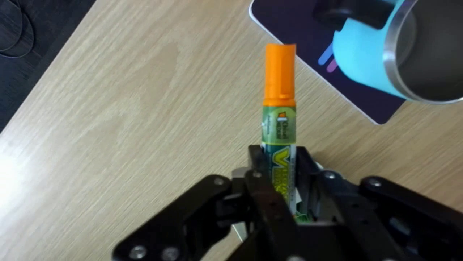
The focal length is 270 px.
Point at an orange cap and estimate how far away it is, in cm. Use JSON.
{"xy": [280, 74], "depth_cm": 15.1}
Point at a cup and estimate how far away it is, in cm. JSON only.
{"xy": [365, 54], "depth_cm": 22.5}
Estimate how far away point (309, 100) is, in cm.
32.5
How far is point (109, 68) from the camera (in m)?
0.301
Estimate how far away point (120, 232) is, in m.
0.380
